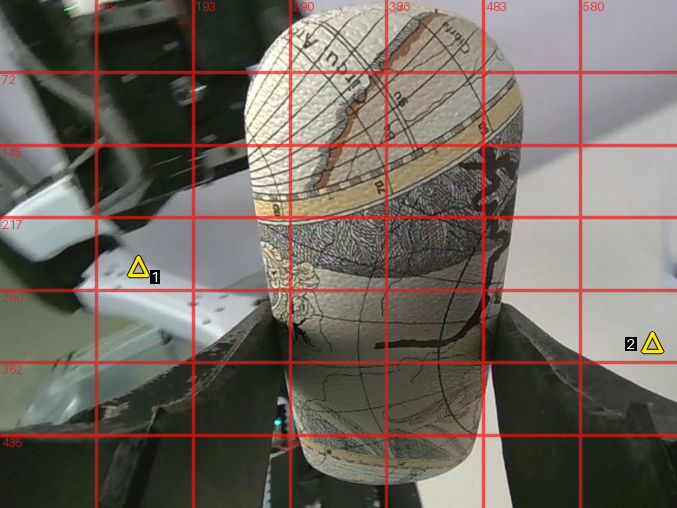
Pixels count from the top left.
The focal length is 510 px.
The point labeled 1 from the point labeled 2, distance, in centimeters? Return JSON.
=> {"result_cm": 54.4}
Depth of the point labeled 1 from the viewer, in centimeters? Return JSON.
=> {"result_cm": 58.4}
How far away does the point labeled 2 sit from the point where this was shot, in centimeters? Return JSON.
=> {"result_cm": 46.8}
